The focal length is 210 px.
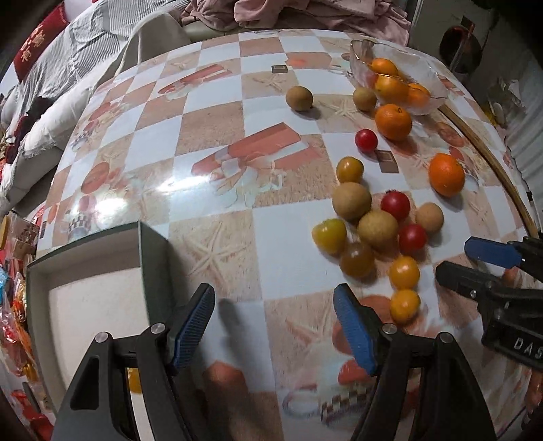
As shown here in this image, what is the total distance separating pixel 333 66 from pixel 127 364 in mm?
344

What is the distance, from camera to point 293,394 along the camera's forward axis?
4.22 inches

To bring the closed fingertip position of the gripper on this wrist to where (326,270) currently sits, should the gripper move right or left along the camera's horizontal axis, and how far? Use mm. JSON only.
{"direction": "right", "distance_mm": 35}

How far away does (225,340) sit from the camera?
0.396ft

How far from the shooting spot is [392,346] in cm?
6.1

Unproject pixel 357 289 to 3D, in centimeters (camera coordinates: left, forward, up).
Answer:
(-5.6, 12.7, -3.9)

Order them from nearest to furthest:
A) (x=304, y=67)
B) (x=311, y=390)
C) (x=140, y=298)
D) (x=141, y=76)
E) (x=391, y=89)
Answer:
(x=311, y=390) < (x=140, y=298) < (x=391, y=89) < (x=304, y=67) < (x=141, y=76)

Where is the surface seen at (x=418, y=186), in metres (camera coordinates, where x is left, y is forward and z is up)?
(-0.127, 0.149, 0.040)

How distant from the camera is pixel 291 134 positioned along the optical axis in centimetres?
16.8

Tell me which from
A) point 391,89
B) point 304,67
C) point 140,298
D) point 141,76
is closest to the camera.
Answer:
point 140,298

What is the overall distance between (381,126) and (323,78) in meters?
0.106

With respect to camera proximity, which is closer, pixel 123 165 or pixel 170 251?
pixel 170 251

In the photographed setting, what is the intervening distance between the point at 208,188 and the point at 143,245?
69 millimetres

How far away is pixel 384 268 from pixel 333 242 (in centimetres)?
4.7

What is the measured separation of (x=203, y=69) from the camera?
0.219 meters

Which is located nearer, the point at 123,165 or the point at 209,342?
the point at 209,342

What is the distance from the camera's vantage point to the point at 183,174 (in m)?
0.160

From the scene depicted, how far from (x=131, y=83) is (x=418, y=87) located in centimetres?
43.0

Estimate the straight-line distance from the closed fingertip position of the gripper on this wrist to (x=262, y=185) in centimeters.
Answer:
7.3

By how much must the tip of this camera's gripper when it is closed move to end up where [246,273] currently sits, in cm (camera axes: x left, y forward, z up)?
(1.8, 0.4, 0.8)

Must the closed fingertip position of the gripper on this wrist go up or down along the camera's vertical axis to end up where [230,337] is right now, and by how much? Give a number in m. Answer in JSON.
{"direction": "down", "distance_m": 0.033}

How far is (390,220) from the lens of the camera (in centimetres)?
11.8

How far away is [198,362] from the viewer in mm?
116

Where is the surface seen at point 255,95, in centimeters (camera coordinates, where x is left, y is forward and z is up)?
(2.0, 18.8, 14.5)

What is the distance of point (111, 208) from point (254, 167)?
0.466 feet

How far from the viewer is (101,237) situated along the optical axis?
116 millimetres
